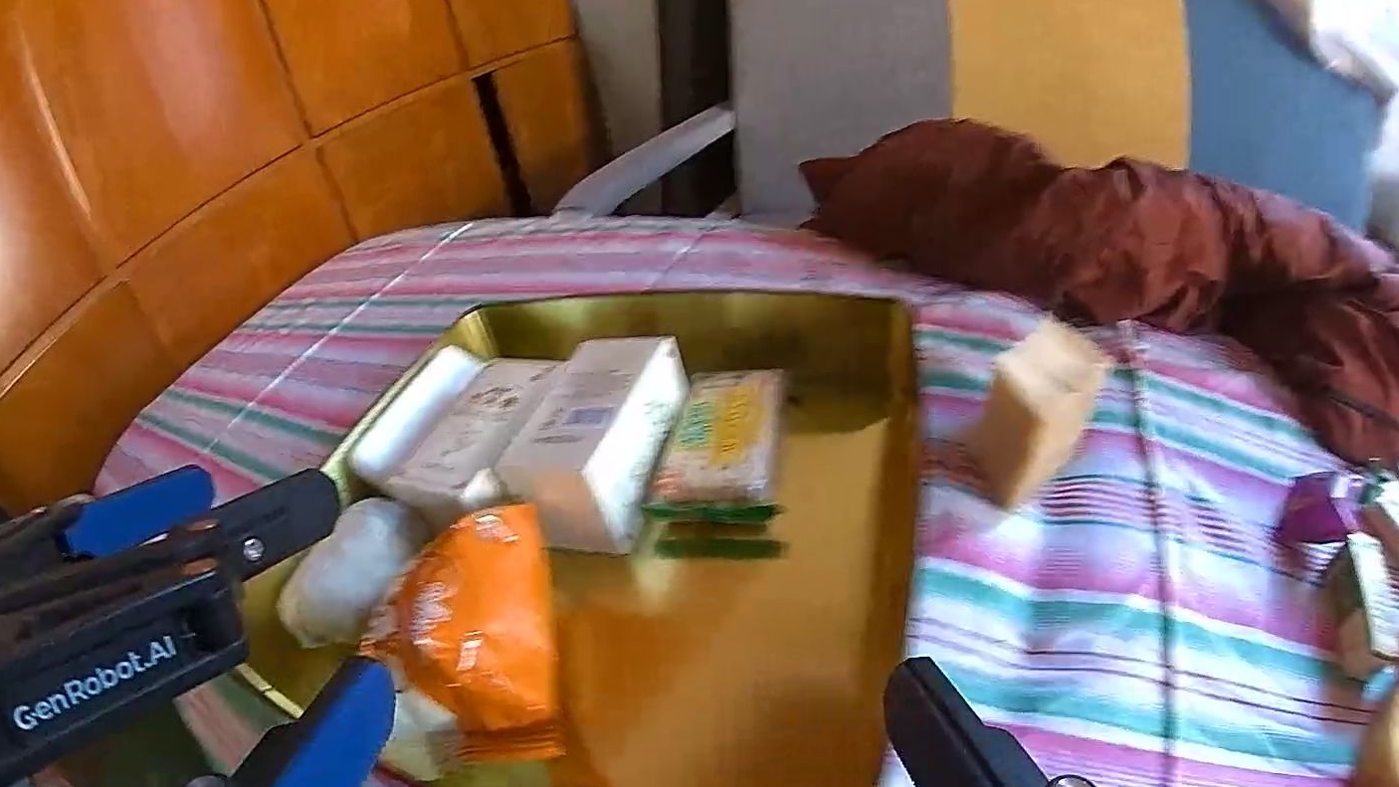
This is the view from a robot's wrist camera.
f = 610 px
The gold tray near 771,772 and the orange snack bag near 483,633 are 110 millimeters apart.
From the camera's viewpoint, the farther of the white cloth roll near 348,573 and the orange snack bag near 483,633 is the white cloth roll.
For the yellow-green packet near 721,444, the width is 51 millimeters.
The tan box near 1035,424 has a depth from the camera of 211 millimeters.
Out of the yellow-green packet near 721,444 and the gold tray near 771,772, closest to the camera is the gold tray.
